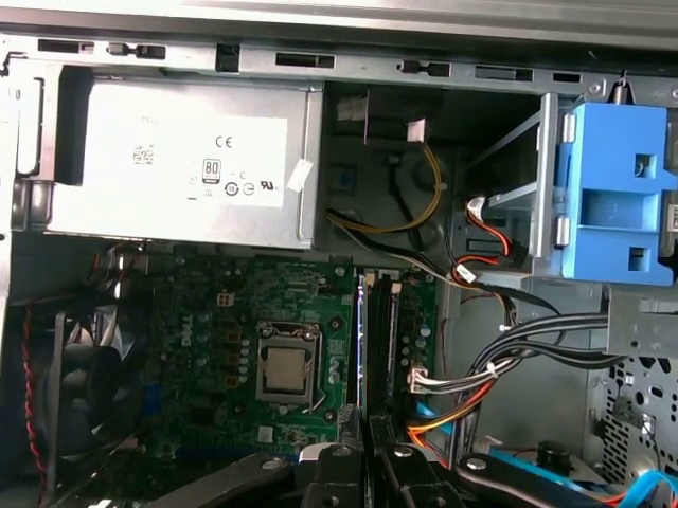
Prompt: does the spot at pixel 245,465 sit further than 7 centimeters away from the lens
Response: Yes.

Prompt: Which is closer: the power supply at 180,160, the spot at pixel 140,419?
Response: The power supply at 180,160.

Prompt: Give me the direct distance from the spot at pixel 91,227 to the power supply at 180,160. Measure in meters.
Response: 0.055 meters.

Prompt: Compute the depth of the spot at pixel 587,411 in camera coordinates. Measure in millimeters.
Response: 362 millimeters.

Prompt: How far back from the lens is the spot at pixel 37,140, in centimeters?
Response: 19.2 centimeters.

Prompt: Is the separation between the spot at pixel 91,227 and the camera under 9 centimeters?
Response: No.

